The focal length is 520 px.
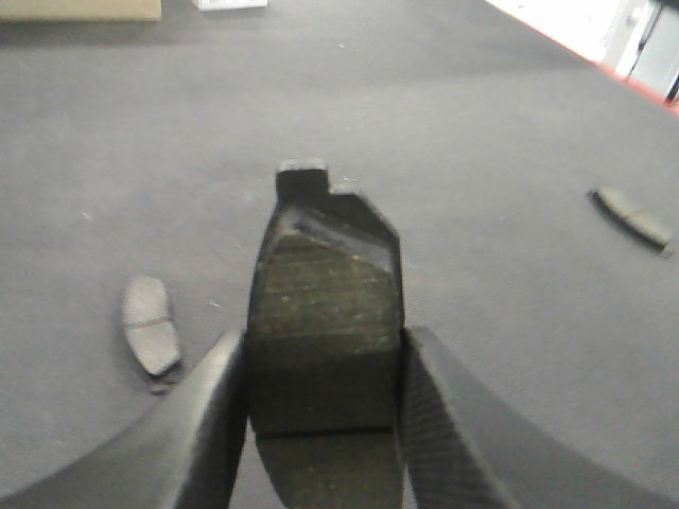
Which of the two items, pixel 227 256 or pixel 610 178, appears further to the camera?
pixel 610 178

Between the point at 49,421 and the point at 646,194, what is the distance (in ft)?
2.242

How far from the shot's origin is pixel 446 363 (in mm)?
105

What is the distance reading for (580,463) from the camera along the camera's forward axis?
7.2 cm

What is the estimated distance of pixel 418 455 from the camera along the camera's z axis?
101 millimetres

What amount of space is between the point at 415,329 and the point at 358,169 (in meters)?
0.522

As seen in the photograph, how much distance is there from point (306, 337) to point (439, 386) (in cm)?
3.1

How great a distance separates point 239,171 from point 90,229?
0.174 metres

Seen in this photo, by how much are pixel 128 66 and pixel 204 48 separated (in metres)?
0.135

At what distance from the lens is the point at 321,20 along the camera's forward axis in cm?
103.2

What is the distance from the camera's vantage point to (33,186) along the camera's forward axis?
0.543m

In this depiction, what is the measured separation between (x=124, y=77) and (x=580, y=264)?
0.640m

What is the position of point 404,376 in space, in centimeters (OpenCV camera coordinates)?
(1.7, 3.2, 11.6)

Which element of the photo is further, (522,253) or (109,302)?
(522,253)

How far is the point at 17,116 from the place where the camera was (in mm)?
644

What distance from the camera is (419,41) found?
999 mm

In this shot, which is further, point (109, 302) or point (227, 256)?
point (227, 256)

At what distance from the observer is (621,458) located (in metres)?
0.381

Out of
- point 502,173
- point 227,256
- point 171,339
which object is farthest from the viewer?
point 502,173

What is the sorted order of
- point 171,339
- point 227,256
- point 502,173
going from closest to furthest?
point 171,339 → point 227,256 → point 502,173

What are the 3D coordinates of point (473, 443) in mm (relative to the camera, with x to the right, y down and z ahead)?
(21, 30, 76)

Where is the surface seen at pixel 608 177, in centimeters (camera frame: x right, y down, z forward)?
(36.5, -7.0, 68.3)

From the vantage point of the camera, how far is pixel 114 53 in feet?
2.671
